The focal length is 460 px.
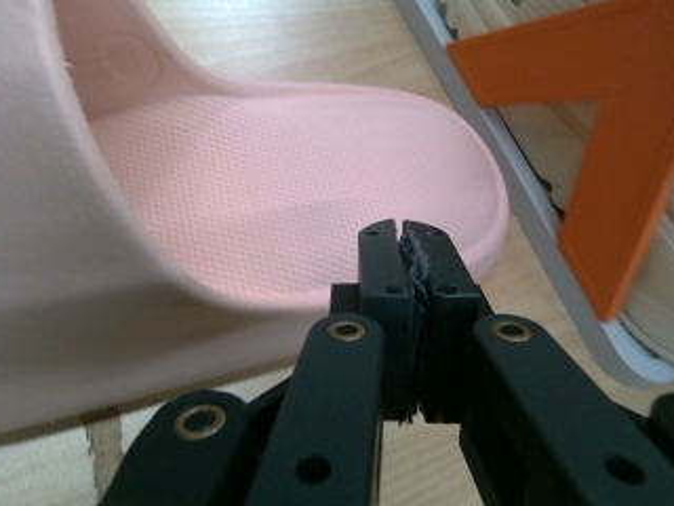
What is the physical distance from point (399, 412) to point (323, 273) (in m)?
0.06

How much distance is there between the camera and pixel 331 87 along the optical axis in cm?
16.8

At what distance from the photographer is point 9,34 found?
3.03 inches

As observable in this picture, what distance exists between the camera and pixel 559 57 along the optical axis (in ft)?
0.54

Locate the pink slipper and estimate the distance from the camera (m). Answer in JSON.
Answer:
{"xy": [276, 159], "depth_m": 0.152}

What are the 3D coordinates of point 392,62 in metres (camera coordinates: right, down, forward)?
(0.027, -0.093, 0.221)

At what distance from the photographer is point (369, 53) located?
0.22 meters

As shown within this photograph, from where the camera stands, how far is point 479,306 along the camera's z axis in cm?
8.0

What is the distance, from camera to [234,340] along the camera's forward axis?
4.91 inches

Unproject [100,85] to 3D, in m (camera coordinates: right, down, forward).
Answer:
(-0.070, -0.050, 0.137)

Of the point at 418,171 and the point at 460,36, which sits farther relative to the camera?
the point at 460,36

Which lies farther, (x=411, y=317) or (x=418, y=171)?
(x=418, y=171)

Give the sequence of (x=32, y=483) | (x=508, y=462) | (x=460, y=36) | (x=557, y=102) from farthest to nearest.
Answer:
(x=460, y=36)
(x=557, y=102)
(x=32, y=483)
(x=508, y=462)

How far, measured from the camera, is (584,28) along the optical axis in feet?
0.51

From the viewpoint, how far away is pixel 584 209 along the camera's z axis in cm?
17.2

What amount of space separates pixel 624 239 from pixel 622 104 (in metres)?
0.05

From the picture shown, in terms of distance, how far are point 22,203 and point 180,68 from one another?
80 mm

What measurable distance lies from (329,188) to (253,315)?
5.5 centimetres
